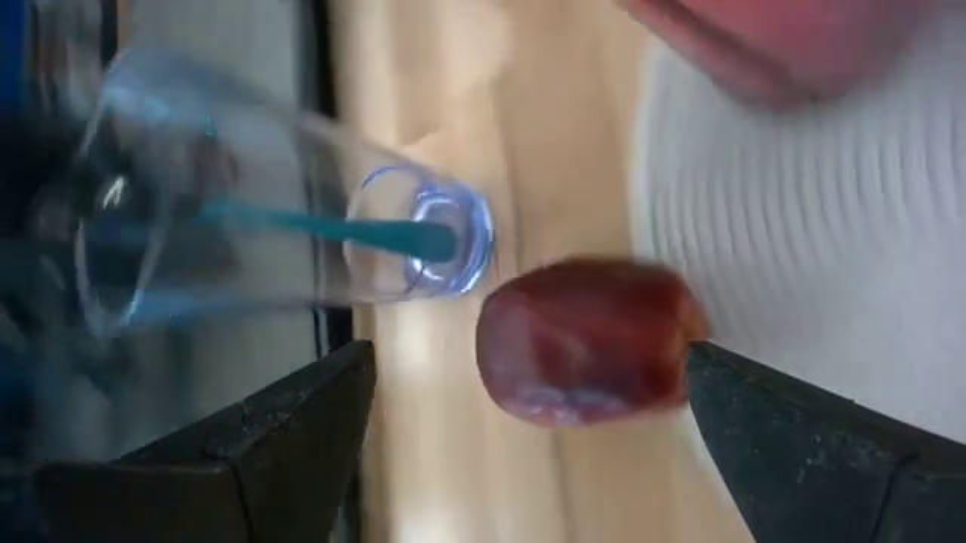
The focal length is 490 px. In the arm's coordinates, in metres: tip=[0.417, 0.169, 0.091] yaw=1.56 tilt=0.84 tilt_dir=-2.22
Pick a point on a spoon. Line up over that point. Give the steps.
Spoon: at (311, 227)
Where the gripper would land: (630, 352)
Gap right in the picture ≈ -0.080 m
Gap up in the picture ≈ 0.041 m
Picture right, in the arm's axes = (cos(yaw), sin(yaw)) = (cos(1.56), sin(1.56)) = (0.011, 1.000)
Picture up, in the arm's axes = (-sin(yaw), cos(yaw)) = (-1.000, 0.011)
Move = gap right × picture right + gap up × picture up = -0.080 × (0.011, 1.000) + 0.041 × (-1.000, 0.011) = (-0.042, -0.080) m
Goal = tip + move = (0.417, 0.169) + (-0.042, -0.080) = (0.375, 0.089) m
Distance to move = √((-0.042)² + (-0.080)²) = 0.090 m
Lined up already (within 0.02 m)? 0.090 ≥ 0.02, so no
